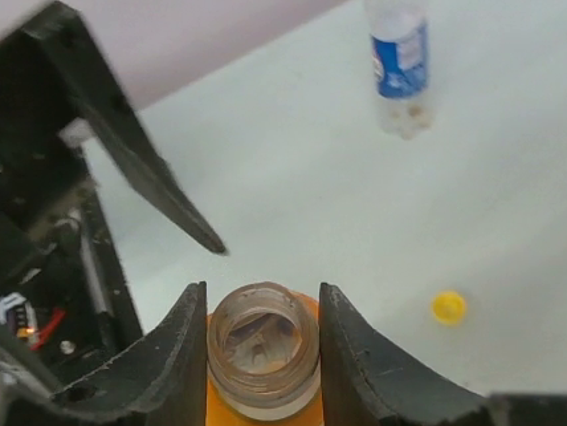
camera-to-surface at (158, 24) distance (centimeters): 78.2
viewer distance to the surface at (245, 185) (centimeters): 64.6
nearer item, the surface at (237, 90) vs the surface at (333, 202): surface at (333, 202)
